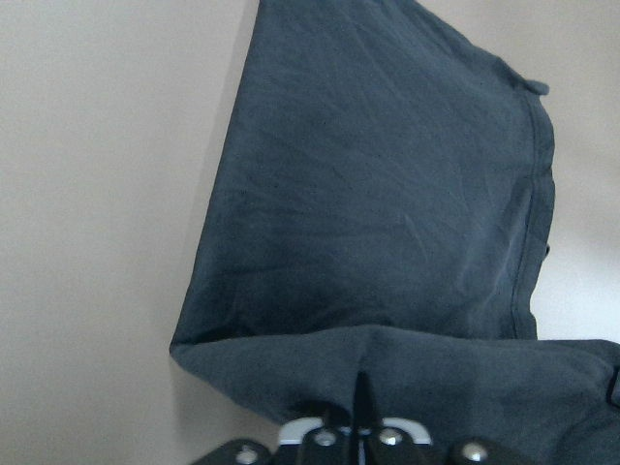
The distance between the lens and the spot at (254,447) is 0.108 meters.
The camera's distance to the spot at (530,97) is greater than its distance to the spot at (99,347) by 0.296 meters.
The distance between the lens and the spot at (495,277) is 0.425 meters.
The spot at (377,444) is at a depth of 0.112 meters.
